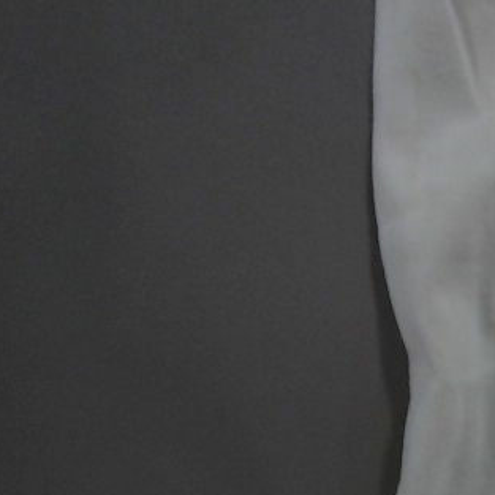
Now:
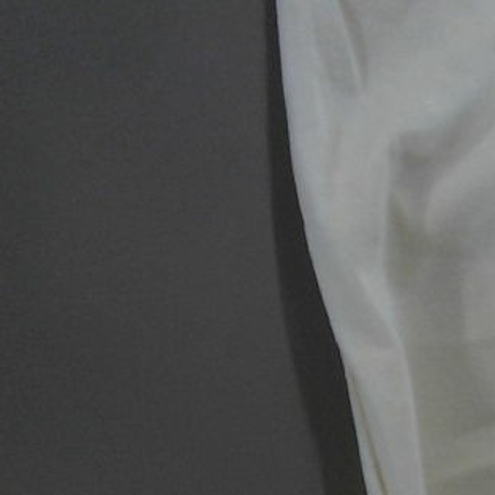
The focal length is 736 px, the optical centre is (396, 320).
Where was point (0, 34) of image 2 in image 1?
[83, 26]
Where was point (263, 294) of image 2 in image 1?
[361, 314]
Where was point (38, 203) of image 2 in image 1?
[120, 211]
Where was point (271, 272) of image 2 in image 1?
[370, 289]
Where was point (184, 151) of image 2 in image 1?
[278, 154]
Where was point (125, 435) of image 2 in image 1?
[208, 466]
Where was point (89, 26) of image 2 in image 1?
[178, 17]
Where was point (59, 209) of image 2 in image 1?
[142, 218]
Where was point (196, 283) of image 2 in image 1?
[289, 301]
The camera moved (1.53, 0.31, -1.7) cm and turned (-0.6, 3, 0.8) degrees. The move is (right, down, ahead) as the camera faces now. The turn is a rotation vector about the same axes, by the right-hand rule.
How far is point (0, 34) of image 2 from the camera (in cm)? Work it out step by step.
Match in image 1: (83, 26)
Lens distortion: small
Corrected for the turn = (83, 26) rotated by (0.6, -3, -0.8) degrees = (31, 15)
Disparity in x = 31 − 0 = 31 px
Pixels from centre = 31 − 396 = -365 px
Depth = (focal length × move right − pixels from centre × move ahead) ÷ disparity = (736 × 1.53 − (-365) × (-1.7)) ÷ 31 = (1126.08 − 620.5) ÷ 31 = 505.58 ÷ 31 = 16.3 cm
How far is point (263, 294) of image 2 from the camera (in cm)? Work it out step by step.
Match in image 1: (361, 314)
Lens distortion: small
Corrected for the turn = (361, 314) rotated by (0.6, -3, -0.8) degrees = (322, 307)
Disparity in x = 322 − 263 = 59 px
Pixels from centre = 322 − 396 = -74 px
Depth = (focal length × move right − pixels from centre × move ahead) ÷ disparity = (736 × 1.53 − (-74) × (-1.7)) ÷ 59 = (1126.08 − 125.8) ÷ 59 = 1000.28 ÷ 59 = 17.0 cm
